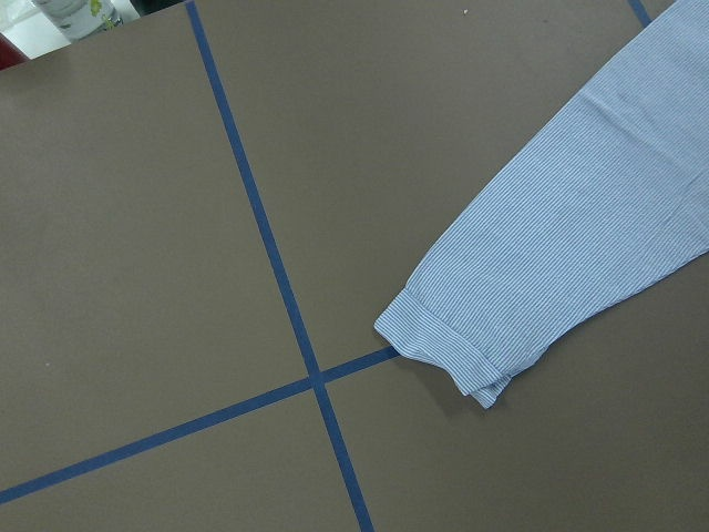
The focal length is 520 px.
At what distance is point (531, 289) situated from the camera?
435 mm

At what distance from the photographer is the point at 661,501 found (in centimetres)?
39.7

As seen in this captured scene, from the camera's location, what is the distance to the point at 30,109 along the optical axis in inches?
20.00

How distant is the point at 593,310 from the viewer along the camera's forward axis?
16.83 inches

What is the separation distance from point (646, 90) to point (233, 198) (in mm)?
389

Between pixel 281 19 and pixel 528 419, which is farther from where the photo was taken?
pixel 281 19

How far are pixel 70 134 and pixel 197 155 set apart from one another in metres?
0.131

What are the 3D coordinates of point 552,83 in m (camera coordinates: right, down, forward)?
(0.182, -0.171, 0.474)

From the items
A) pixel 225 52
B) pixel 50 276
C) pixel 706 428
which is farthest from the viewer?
pixel 225 52

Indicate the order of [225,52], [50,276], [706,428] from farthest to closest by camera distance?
[225,52] > [50,276] > [706,428]

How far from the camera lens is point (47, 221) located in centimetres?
48.1

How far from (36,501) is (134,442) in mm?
95

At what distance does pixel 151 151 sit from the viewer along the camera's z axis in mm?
489

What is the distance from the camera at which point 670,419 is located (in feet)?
1.340

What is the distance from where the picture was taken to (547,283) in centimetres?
43.5

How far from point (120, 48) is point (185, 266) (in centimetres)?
24.0

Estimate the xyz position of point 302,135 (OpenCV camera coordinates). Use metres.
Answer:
(-0.049, -0.125, 0.482)

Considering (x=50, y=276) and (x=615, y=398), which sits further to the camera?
(x=50, y=276)

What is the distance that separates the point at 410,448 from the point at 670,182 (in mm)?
320

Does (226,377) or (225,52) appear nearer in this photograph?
(226,377)

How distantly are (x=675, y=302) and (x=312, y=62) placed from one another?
15.26 inches

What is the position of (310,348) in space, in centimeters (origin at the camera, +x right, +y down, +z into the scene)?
(-3.8, 6.8, 44.0)

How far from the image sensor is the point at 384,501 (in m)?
0.411
